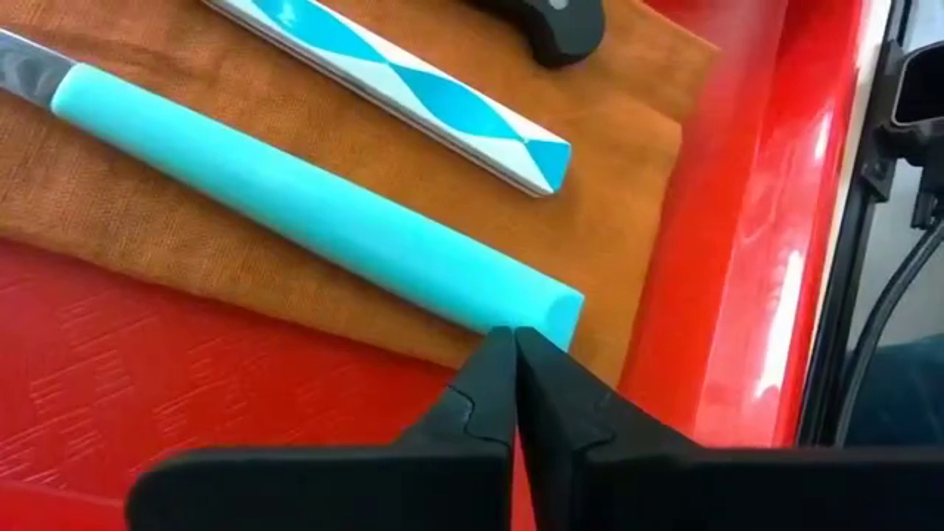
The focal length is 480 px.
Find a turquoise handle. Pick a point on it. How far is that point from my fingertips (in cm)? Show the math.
Where the fingertips would meet: at (519, 353), depth ≈ 11.0 cm
Turquoise handle: at (388, 244), depth ≈ 10.8 cm
Forward = object depth - fingertip depth = 10.8 - 11.0 = -0.2 cm
Right of the fingertips ≈ -3.0 cm
Down from the fingertips ≈ -2.5 cm
Distance = sqrt(forward^2 + right^2 + down^2) = sqrt((-0.2)^2 + (-3.0)^2 + (-2.5)^2) = 3.9 cm
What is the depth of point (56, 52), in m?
0.10
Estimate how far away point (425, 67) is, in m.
0.12
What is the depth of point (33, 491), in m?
0.09
